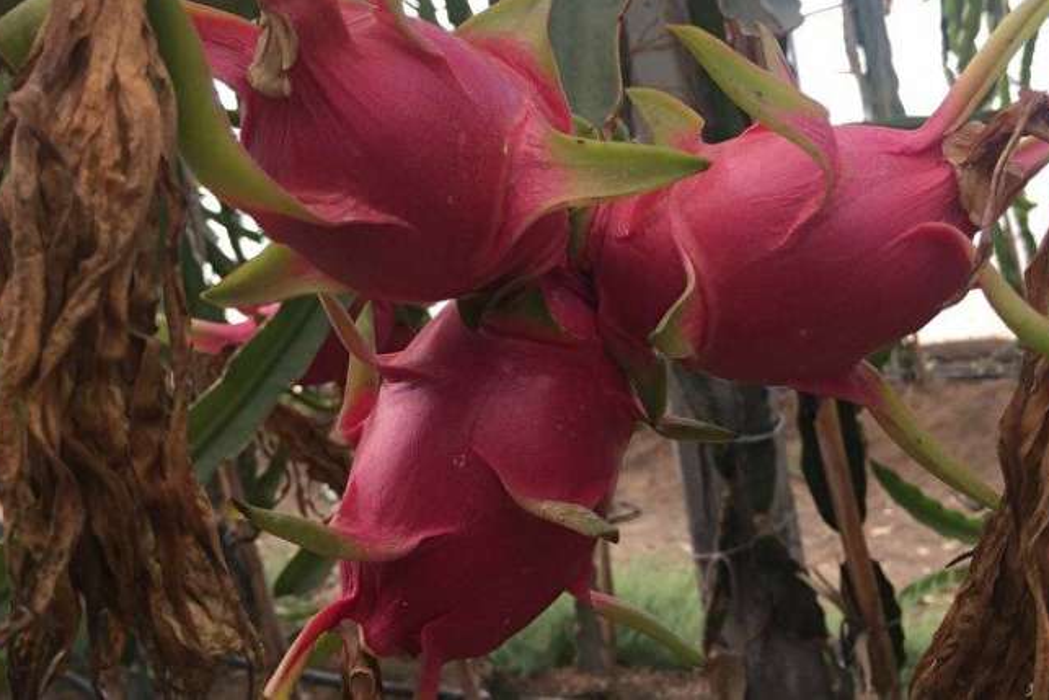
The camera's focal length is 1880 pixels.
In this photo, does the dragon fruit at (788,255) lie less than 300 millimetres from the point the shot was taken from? No.
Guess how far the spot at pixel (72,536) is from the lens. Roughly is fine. 476 millimetres.
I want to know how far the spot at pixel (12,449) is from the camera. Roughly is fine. 475 millimetres.
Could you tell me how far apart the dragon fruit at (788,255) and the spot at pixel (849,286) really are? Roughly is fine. 20 millimetres.
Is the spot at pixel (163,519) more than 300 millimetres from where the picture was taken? Yes.
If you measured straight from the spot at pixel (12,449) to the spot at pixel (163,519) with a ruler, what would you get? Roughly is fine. 44 millimetres.
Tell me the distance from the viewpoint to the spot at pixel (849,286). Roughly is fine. 543 millimetres.
